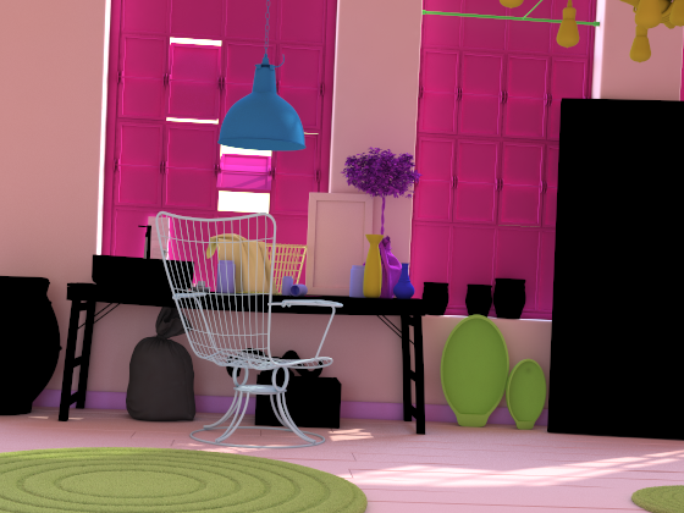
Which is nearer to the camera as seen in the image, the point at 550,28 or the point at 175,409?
the point at 175,409

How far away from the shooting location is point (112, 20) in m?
7.30

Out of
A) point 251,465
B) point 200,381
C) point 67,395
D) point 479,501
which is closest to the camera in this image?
point 479,501

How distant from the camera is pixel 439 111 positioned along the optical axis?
7.46 m

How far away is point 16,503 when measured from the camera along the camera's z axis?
3832 millimetres

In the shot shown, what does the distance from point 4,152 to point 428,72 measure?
285 cm

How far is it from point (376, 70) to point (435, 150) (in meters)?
0.69

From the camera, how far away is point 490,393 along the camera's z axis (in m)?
7.11

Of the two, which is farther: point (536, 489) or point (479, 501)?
point (536, 489)

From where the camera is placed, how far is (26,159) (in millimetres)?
7041

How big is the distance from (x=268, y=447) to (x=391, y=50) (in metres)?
2.91

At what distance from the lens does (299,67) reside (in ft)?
24.3

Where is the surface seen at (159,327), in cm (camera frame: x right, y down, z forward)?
(-111, 44, 657)

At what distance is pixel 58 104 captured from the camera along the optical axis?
7.07m

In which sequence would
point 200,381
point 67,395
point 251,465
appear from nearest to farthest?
1. point 251,465
2. point 67,395
3. point 200,381

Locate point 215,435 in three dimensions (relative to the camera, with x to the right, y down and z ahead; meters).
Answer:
(-0.71, 1.01, 6.06)

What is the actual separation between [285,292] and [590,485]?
239 cm

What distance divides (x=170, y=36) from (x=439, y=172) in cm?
202

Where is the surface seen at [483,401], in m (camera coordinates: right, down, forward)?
(0.93, 0.96, 7.11)

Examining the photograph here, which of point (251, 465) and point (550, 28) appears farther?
point (550, 28)

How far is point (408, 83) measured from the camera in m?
7.23

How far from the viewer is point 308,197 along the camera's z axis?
737 centimetres

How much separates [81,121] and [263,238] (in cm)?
140
